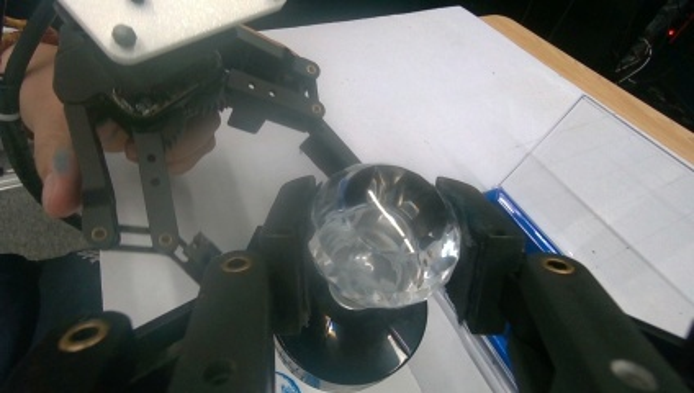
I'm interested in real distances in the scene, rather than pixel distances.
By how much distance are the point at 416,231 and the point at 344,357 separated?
4.1cm

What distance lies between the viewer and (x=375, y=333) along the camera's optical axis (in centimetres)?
9.5

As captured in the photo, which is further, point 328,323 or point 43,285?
point 43,285

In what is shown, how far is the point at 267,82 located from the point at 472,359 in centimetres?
18.7

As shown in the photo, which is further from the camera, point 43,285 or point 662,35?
point 662,35

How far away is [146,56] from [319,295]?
82 mm

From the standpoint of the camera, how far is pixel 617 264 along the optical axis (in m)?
0.256

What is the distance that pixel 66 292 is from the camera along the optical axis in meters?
0.242

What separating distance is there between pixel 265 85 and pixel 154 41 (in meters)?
0.070

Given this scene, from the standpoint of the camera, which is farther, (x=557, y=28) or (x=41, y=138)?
(x=557, y=28)

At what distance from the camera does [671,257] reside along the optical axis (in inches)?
10.43

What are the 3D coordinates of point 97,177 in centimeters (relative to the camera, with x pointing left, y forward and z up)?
(9.2, 13.1, 0.7)

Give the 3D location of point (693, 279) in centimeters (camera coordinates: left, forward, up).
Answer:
(-25.0, 25.5, -5.9)

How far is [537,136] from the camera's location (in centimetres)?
34.5

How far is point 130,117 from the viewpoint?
0.137 metres

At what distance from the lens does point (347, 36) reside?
0.435 metres

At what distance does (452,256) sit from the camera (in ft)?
0.264
